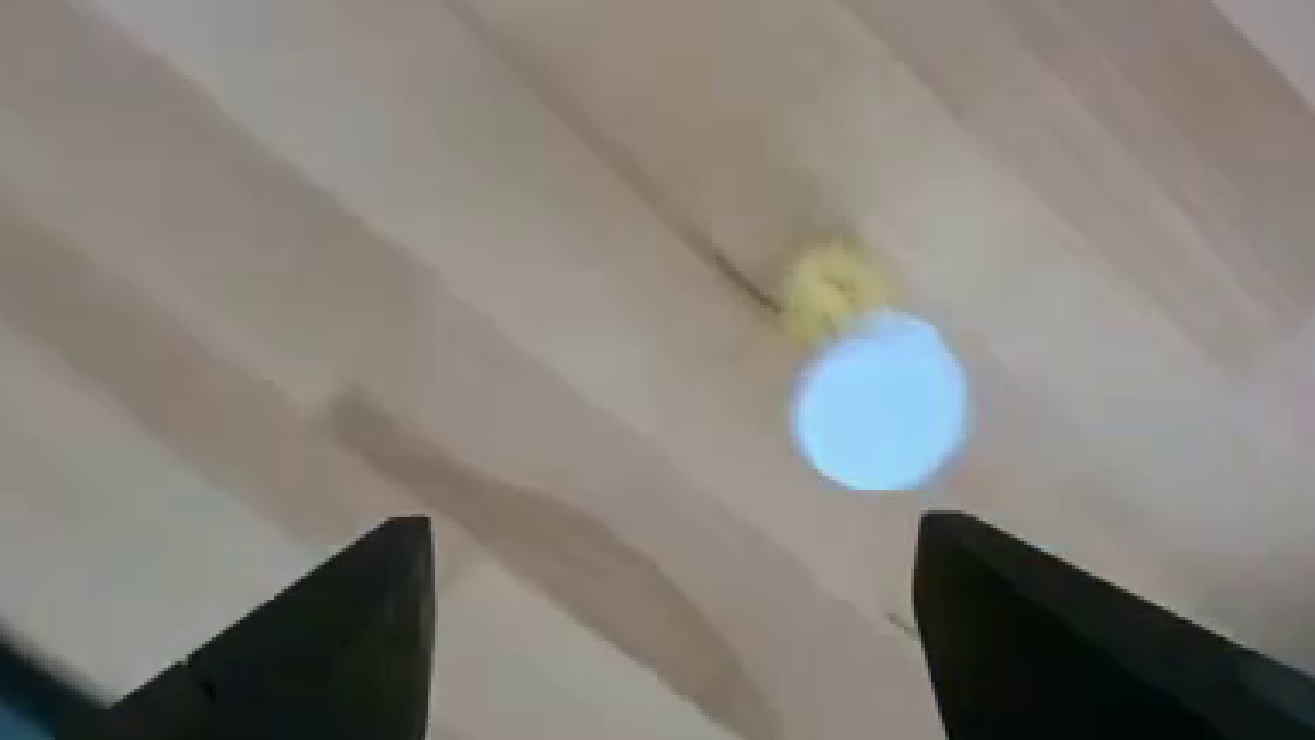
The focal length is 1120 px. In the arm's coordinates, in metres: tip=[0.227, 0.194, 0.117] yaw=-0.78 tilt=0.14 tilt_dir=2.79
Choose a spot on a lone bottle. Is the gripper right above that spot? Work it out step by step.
Lone bottle: pixel (881, 409)
Spot straight below the gripper: (731, 236)
Gap right in the image ≈ 0.025 m
Gap up in the image ≈ -0.009 m
Image right, in the arm's axes = (cos(yaw), sin(yaw)) = (cos(-0.78), sin(-0.78)) = (0.711, -0.703)
Image up, in the arm's axes = (-sin(yaw), cos(yaw)) = (0.703, 0.711)
Move = gap right × image right + gap up × image up = 0.025 × (0.711, -0.703) + (-0.009) × (0.703, 0.711) = (0.011, -0.024) m
Target = tip + move = (0.227, 0.194) + (0.011, -0.024) = (0.238, 0.170) m
Length of the move = √(0.011² + (-0.024)²) = 0.026 m
Lined up (within 0.02 m)? 0.026 ≥ 0.02, so no
